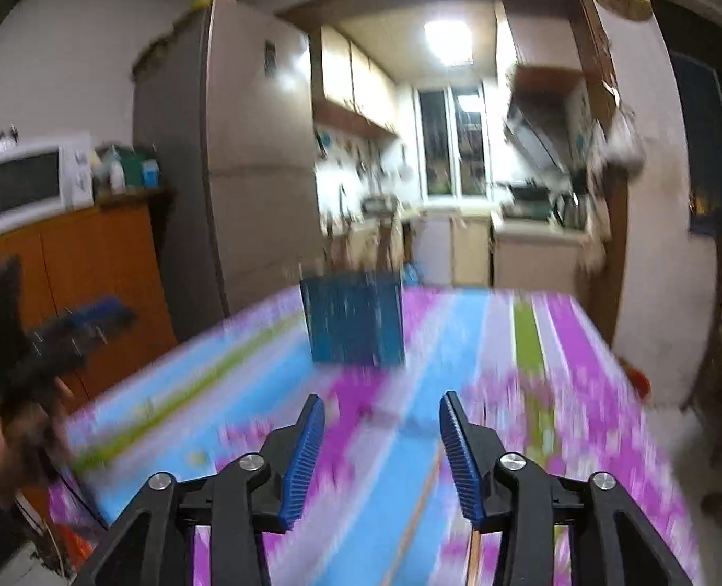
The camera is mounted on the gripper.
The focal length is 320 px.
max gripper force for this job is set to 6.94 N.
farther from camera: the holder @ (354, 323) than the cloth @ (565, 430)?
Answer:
yep
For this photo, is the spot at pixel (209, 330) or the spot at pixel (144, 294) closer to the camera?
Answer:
The nearer to the camera, of the spot at pixel (209, 330) and the spot at pixel (144, 294), is the spot at pixel (144, 294).
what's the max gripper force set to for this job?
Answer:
the max gripper force is set to 6.94 N.
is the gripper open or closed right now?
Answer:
it's open
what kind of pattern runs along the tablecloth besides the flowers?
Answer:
stripes
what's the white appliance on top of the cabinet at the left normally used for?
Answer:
it's normally used for heating up food.
